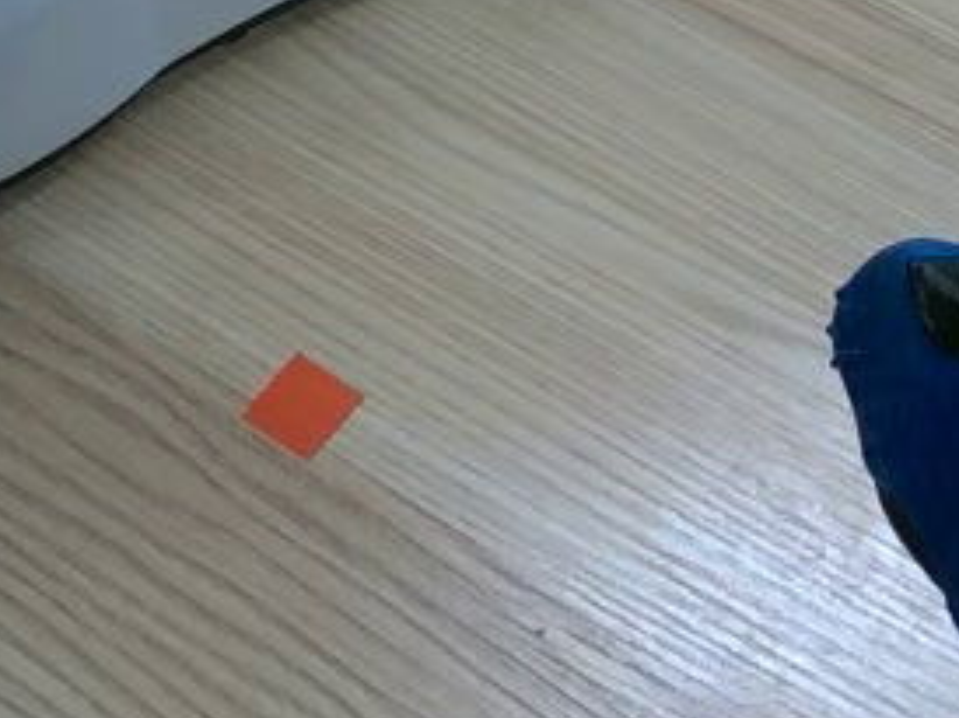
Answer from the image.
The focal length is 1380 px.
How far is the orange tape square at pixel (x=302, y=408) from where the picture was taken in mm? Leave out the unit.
304
